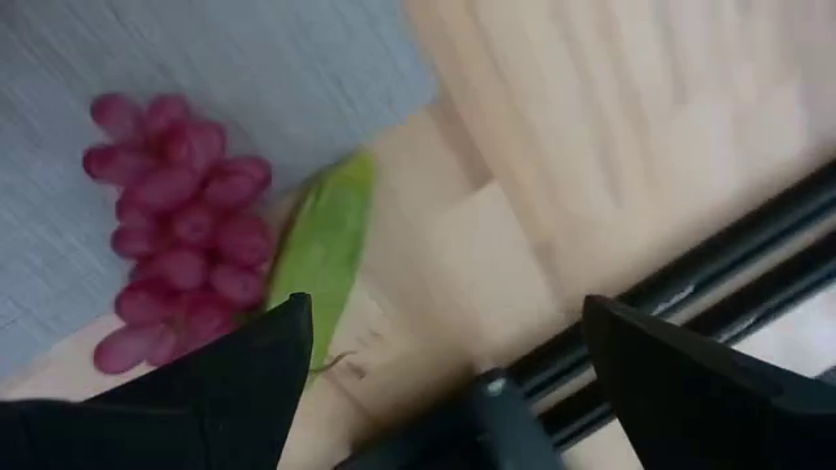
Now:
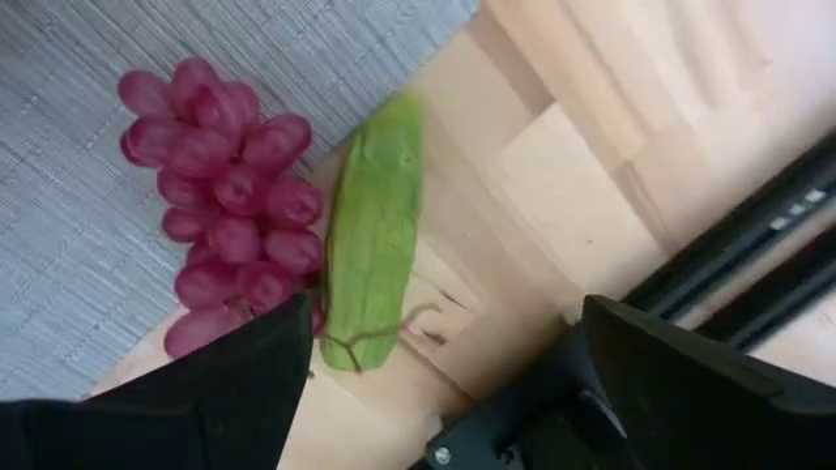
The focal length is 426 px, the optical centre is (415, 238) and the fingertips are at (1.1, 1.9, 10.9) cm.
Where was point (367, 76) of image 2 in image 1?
[332, 134]
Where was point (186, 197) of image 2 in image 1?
[141, 222]
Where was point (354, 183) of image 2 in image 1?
[303, 230]
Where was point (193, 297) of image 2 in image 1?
[132, 312]
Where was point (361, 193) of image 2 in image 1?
[308, 241]
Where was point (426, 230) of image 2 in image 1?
[363, 275]
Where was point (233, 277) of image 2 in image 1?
[175, 300]
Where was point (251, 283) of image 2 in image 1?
[192, 309]
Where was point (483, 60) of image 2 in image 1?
[438, 138]
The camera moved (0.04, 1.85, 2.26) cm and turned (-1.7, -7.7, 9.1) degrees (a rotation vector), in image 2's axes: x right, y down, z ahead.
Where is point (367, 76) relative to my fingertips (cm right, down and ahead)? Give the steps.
Match in image 1: (332, 134)
Lens distortion: small
Corrected for the turn = (332, 134) rotated by (1.7, 7.7, -9.1) degrees = (374, 133)
Shift in y = 133 - 76 = 57 px
Pixels from centre = 133 - 238 = -105 px
Depth = (focal length * move down - pixels from centre * move ahead) / shift = (426 * 1.85 - (-105) * 2.26) / 57 = (788.1 - (-237.3)) / 57 = 1025.4 / 57 = 18.0 cm
Right of the camera = (x - centre x) * depth / focal length = (367 - 415) * 18.0 / 426 = -2.0 cm
Down from the camera = (y - centre y) * depth / focal length = (76 - 238) * 18.0 / 426 = -6.8 cm
From the fingertips = (right, down, depth) - fingertips = (-2.0, -6.8, 18.0) - (1.1, 1.9, 10.9) = (-3.1, -8.7, 7.1) cm
Would the fingertips close on that exact spot? no
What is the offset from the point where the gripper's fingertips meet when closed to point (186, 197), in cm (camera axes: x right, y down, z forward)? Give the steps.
Match in image 1: (141, 222)
Lens distortion: small
Corrected for the turn = (141, 222) rotated by (1.7, 7.7, -9.1) degrees = (216, 247)
Shift in y = 247 - 197 = 50 px
Pixels from centre = 247 - 238 = 9 px
Depth = (focal length * move down - pixels from centre * move ahead) / shift = (426 * 1.85 - 9 * 2.26) / 50 = (788.1 - 20.34) / 50 = 767.76 / 50 = 15.4 cm
Right of the camera = (x - centre x) * depth / focal length = (186 - 415) * 15.4 / 426 = -8.3 cm
Down from the camera = (y - centre y) * depth / focal length = (197 - 238) * 15.4 / 426 = -1.5 cm
From the fingertips = (right, down, depth) - fingertips = (-8.3, -1.5, 15.4) - (1.1, 1.9, 10.9) = (-9.4, -3.4, 4.5) cm
Would the fingertips close on that exact spot? no
